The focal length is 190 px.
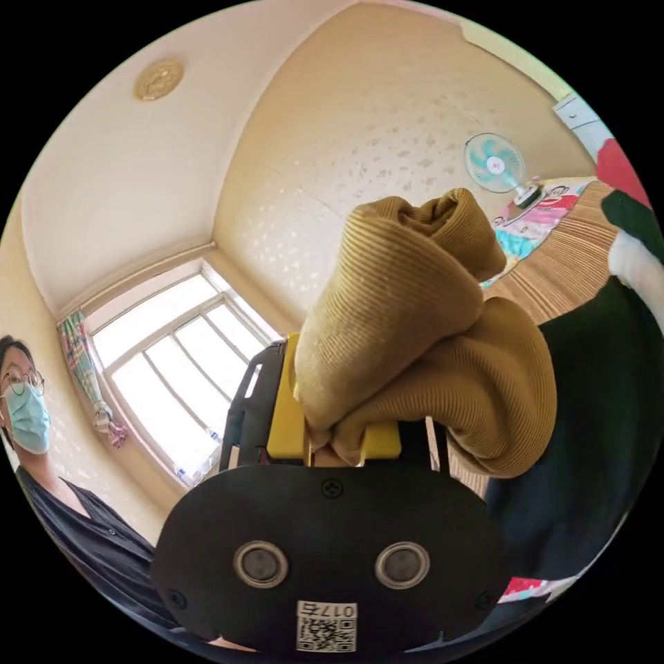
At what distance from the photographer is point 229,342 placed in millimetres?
2029

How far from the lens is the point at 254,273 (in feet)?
7.268

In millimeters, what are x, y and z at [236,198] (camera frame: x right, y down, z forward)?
(-1110, -1591, 1719)

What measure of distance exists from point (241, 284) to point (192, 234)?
0.986 meters

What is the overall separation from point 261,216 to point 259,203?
149mm

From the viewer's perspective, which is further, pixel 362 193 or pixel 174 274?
pixel 174 274

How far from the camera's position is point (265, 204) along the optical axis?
1.635 m

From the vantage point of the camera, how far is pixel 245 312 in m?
2.273

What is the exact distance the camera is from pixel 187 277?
2.089 m

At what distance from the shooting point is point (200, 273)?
87.63 inches

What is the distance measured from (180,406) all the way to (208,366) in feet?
1.662

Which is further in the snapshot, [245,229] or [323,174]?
[245,229]

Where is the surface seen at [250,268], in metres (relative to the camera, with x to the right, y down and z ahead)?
(-1.024, -0.870, 2.193)

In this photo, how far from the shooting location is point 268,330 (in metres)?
2.222

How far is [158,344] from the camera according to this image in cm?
155.1

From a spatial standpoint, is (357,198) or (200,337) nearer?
(357,198)

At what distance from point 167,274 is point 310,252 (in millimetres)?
1761

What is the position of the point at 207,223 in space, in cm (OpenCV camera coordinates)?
(-165.5, -150.0, 196.8)

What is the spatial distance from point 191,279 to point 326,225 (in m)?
1.936

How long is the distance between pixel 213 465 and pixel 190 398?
679 millimetres

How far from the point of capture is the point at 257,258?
6.778ft
